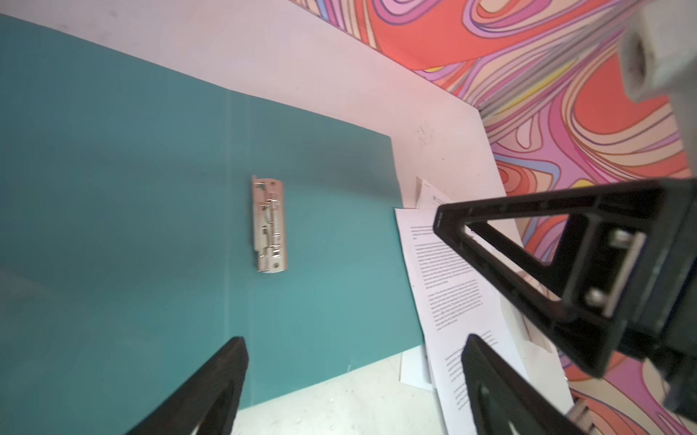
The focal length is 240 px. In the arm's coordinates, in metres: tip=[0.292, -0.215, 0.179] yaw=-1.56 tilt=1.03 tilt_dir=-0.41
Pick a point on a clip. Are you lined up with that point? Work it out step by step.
Clip: at (269, 224)
Going straight down, the gripper lands at: (242, 344)
Error right in the picture ≈ 0.007 m
Error up in the picture ≈ 0.108 m
Picture right, in the arm's axes = (cos(yaw), sin(yaw)) = (cos(-1.56), sin(-1.56)) = (0.011, -1.000)
Picture up, in the arm's axes = (-sin(yaw), cos(yaw)) = (1.000, 0.011)
Move = error right · picture right + error up · picture up = 0.007 · (0.011, -1.000) + 0.108 · (1.000, 0.011) = (0.108, -0.006) m
Goal = tip + move = (0.292, -0.215) + (0.108, -0.006) = (0.400, -0.221) m
Distance to move = √(0.108² + (-0.006)²) = 0.108 m
Lined up (within 0.02 m)? 0.108 ≥ 0.02, so no
